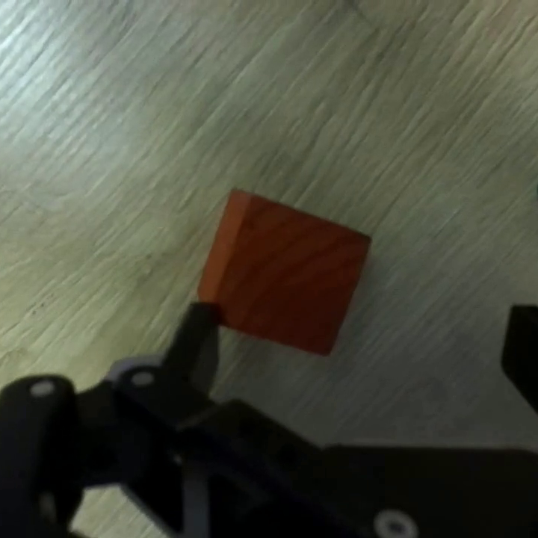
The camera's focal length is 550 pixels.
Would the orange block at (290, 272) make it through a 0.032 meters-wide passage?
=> no
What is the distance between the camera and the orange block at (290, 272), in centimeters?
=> 16 centimeters
